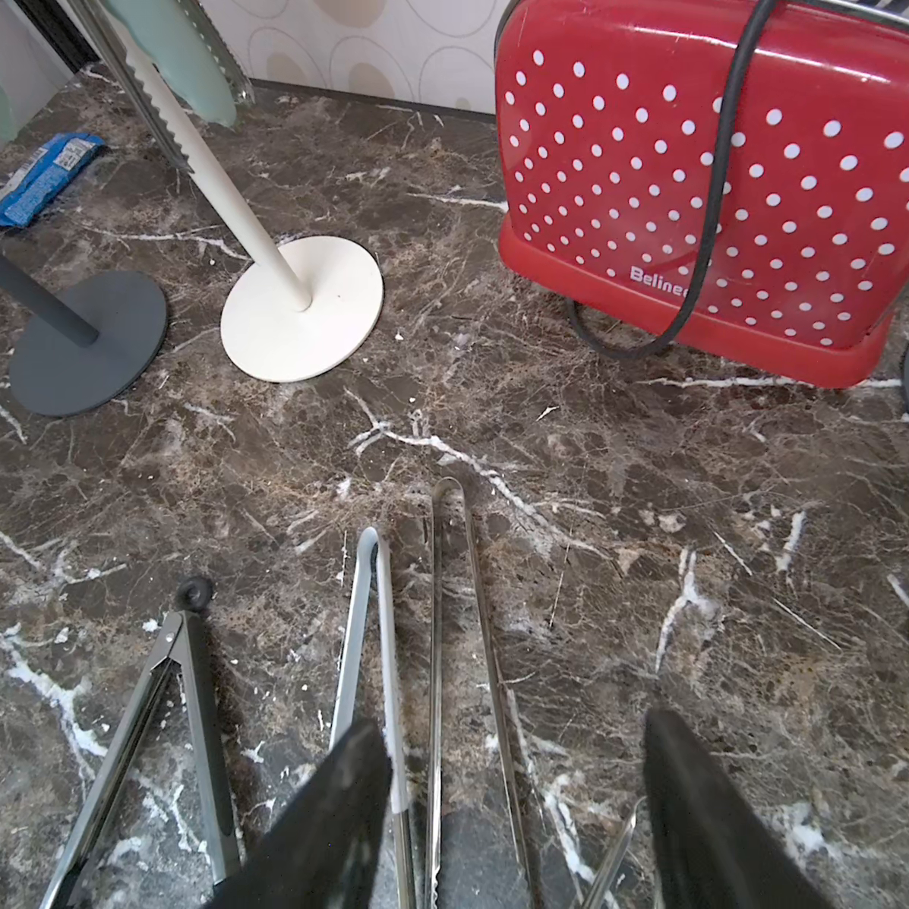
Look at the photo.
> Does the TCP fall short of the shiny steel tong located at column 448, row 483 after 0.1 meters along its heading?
Yes.
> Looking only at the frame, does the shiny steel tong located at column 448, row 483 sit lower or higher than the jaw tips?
Higher.
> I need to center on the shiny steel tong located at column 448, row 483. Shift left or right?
Left.
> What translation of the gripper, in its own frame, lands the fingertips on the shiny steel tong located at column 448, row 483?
Left by 0.047 meters; down by 0.087 meters; forward by 0.241 meters.
